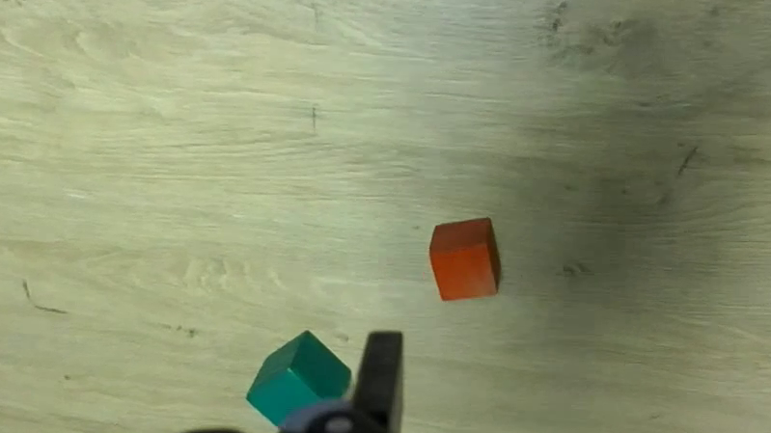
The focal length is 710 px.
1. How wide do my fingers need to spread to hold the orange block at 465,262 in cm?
I'd put it at 4.6 centimetres.
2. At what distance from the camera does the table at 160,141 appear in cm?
Maybe 48.2 centimetres.
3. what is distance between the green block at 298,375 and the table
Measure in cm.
That's roughly 19.2 centimetres.
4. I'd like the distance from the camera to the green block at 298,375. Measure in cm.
Its depth is about 53.2 centimetres.
